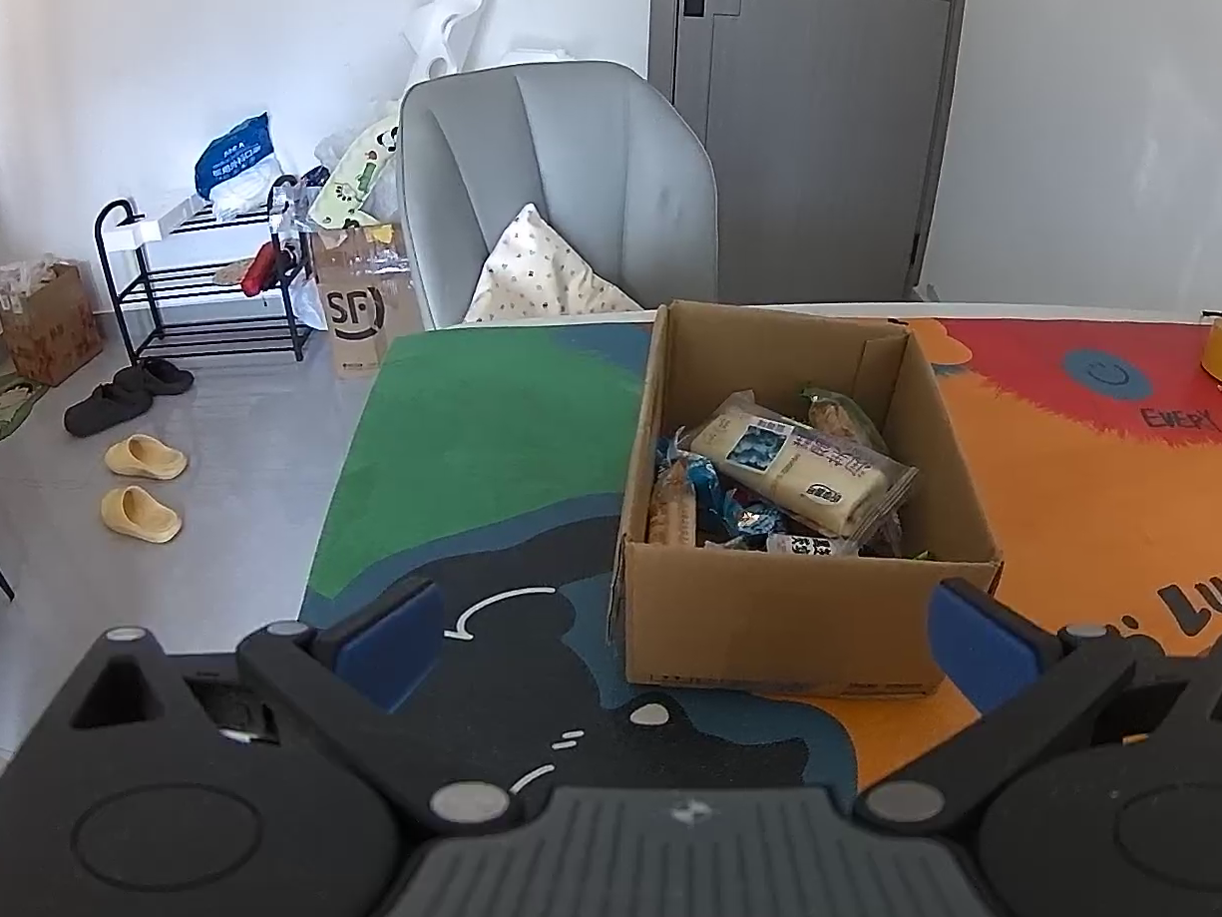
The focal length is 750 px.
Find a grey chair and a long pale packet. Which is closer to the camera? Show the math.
Grey chair: pixel (558, 190), depth ≈ 98.0 cm
Long pale packet: pixel (798, 463), depth ≈ 37.8 cm
Compare the depths: 37.8 < 98.0
Closer: long pale packet
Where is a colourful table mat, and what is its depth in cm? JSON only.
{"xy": [490, 439], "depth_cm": 48.5}
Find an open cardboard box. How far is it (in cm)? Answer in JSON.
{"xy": [787, 620], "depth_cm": 28.9}
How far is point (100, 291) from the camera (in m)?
1.847
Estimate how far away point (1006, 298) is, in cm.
172.7
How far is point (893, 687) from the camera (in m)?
0.323
